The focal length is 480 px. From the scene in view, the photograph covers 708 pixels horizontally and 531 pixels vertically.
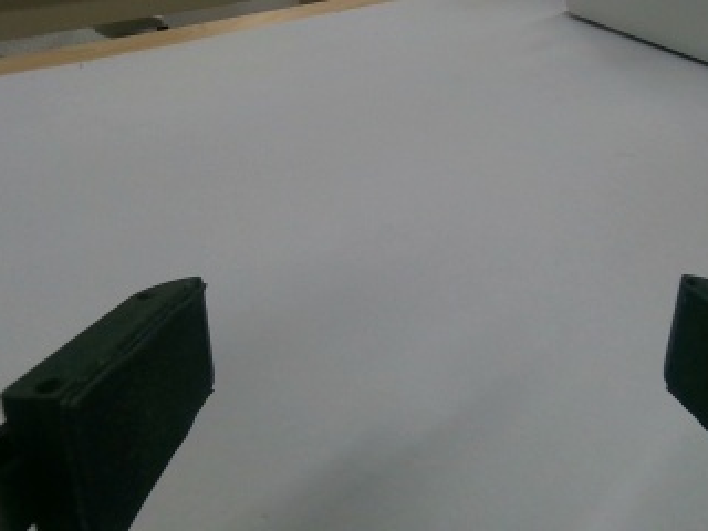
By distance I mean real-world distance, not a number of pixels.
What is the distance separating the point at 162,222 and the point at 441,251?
12.2 cm

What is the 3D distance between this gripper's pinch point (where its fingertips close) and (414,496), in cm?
5.8

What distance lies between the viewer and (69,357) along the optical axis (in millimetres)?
67

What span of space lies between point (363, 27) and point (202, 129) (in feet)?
0.632

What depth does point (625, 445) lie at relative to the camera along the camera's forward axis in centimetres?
13.8

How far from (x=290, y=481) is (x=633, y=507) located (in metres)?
0.095

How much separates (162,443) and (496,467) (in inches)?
3.79

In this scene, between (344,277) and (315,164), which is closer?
(344,277)

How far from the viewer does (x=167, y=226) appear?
0.214 meters

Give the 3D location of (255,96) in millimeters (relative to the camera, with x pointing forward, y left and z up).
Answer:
(304, 61, 106)

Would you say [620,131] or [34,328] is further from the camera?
[620,131]

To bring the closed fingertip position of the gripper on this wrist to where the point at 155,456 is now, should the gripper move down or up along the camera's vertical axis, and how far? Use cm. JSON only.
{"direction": "down", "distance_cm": 2.2}

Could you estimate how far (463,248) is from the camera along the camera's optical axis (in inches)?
7.94

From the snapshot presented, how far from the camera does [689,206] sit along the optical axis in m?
0.221

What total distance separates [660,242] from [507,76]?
176 mm

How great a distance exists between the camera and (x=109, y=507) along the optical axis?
6.5 centimetres

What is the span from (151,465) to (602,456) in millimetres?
123

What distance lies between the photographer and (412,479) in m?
0.134

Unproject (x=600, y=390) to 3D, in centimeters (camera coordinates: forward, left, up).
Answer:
(15.1, -8.1, -4.1)

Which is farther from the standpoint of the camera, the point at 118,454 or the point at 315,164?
the point at 315,164

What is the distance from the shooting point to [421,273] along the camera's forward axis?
0.191m

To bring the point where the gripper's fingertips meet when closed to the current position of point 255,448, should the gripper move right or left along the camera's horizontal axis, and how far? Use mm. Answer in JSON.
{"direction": "left", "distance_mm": 46}

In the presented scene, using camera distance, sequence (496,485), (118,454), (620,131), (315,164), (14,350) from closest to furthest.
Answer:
1. (118,454)
2. (496,485)
3. (14,350)
4. (315,164)
5. (620,131)

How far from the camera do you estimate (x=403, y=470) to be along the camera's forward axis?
5.33 inches

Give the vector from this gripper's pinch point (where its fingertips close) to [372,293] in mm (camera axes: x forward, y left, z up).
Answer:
(71, 10, -3)

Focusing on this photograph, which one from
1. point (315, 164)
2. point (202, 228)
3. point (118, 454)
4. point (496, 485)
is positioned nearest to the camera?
point (118, 454)

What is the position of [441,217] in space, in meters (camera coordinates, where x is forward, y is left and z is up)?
(0.216, -0.040, 0.022)
